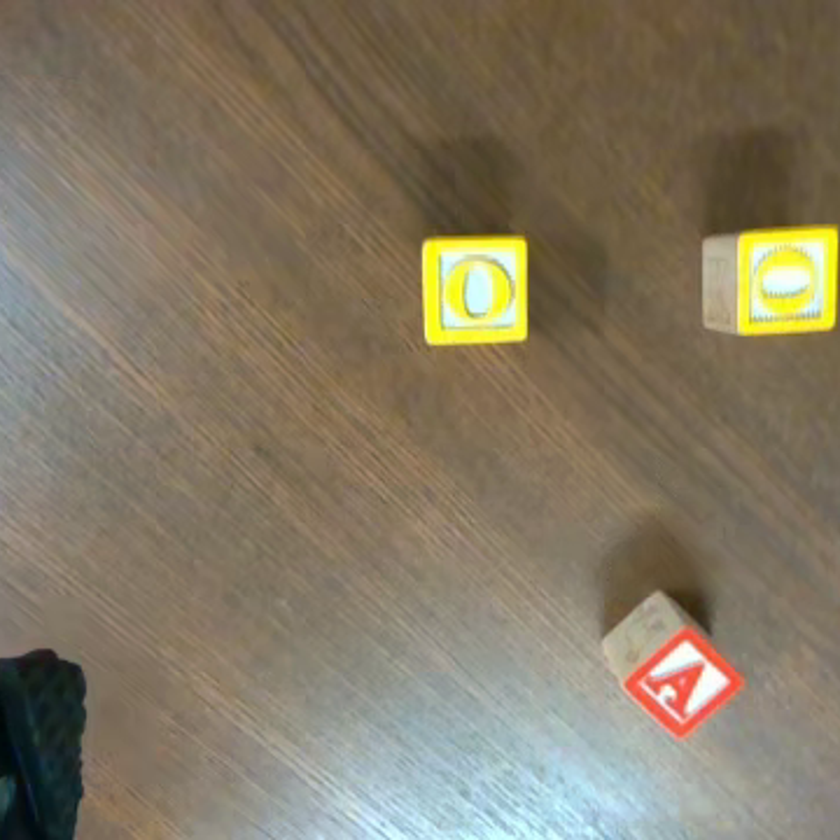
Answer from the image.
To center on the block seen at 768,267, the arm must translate right.
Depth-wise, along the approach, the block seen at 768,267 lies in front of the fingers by 15.1 centimetres.
